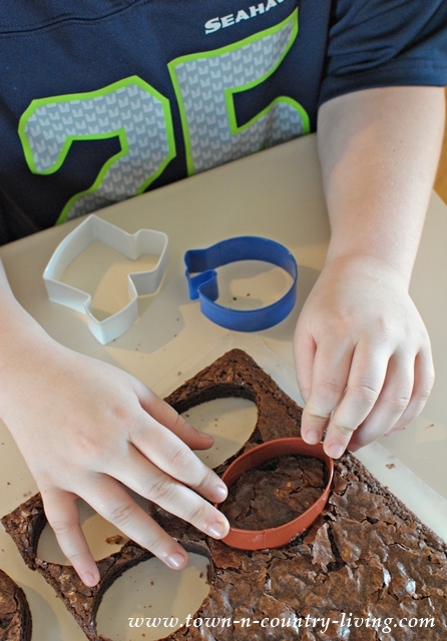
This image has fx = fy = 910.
Prompt: How wide is the white cookie cutter at (134, 278) where the fingers would close on it?
1) 3.7cm
2) 5.6cm
3) 2.4cm
4) 8.6cm
Response: 4

Prompt: distance from camera to the white cookie cutter at (134, 278)?
1) 61.4cm
2) 41.3cm
Response: 1

Prompt: Ignore everything else; how wide is the round cookie cutter at (292, 525)?
1) 6.7cm
2) 3.5cm
Response: 1

Prompt: Does the blue cookie cutter at (233, 254) surpass 13cm in width?
1) No
2) Yes
Response: 1

